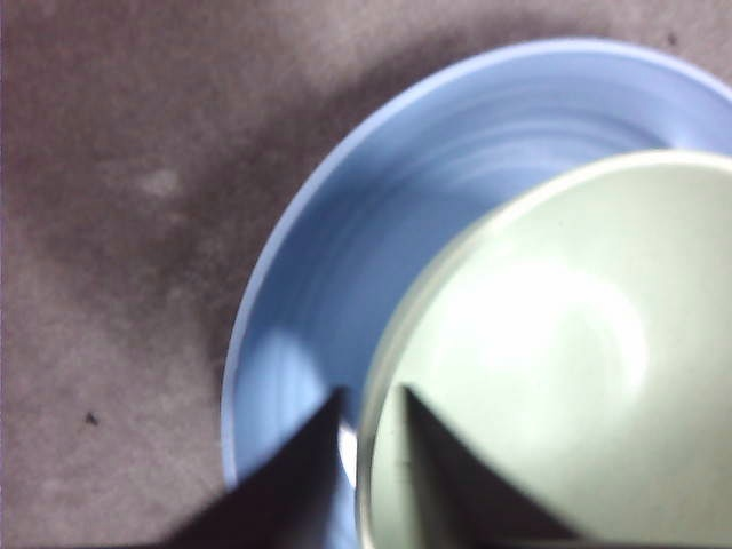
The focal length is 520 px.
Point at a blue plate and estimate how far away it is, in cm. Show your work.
Position in the image: (522, 113)
Opposite edges: (225, 472), (633, 46)
Apparent size = sqrt((633 - 225)**2 + (472 - 46)**2) = 590 px
Actual size ~ 15.9 cm
Distance = focal length * actual size / apparent size = 520 * 15.9 / 590 = 14.0 cm
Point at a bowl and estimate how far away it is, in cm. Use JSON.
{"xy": [563, 334], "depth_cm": 16.7}
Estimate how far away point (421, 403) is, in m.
0.109
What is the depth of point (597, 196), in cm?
13.9
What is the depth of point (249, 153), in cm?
15.1
